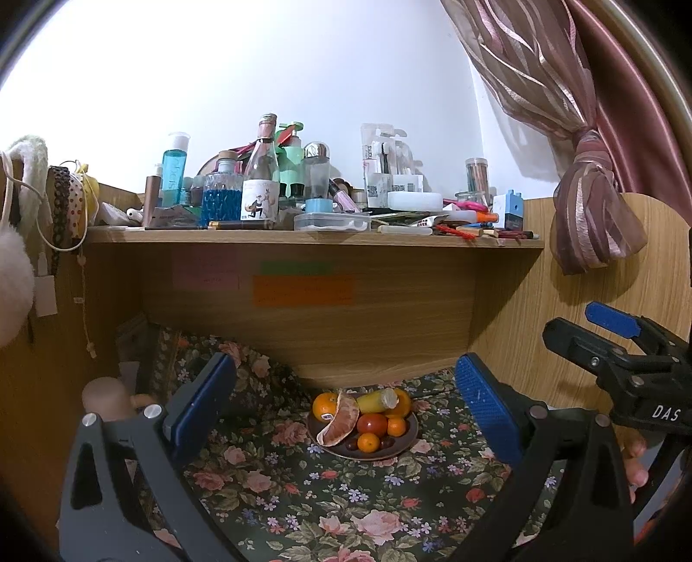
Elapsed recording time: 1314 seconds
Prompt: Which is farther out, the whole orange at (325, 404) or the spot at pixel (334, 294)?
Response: spot at pixel (334, 294)

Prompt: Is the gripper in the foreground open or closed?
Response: The gripper is open.

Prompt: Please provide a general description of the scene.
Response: The photograph shows a wood-panelled nook with a cloth-covered surface on which a dark plate of assorted fruit rests. Above it, a wooden shelf holds numerous bottles, containers and small items against a white wall. A gathered curtain hangs at the upper right, and parts of a gripper are visible in the foreground.

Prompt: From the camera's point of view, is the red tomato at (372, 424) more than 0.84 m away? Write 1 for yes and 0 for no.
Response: 0

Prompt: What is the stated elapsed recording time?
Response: The stated elapsed recording time is 1314 seconds.

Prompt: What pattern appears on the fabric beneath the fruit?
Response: The fabric bears a floral pattern with pink flowers and green leaves on a dark background.

